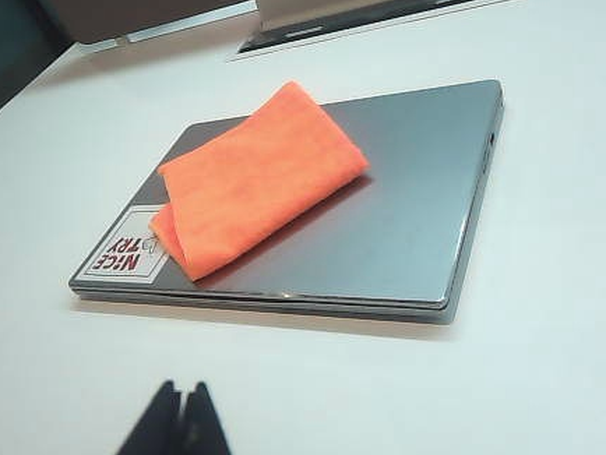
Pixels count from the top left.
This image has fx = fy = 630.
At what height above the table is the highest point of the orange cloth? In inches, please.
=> ~1.9 in
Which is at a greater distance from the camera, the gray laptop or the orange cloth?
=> the orange cloth
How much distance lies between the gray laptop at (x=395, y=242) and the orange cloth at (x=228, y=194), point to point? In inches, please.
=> ~6.0 in
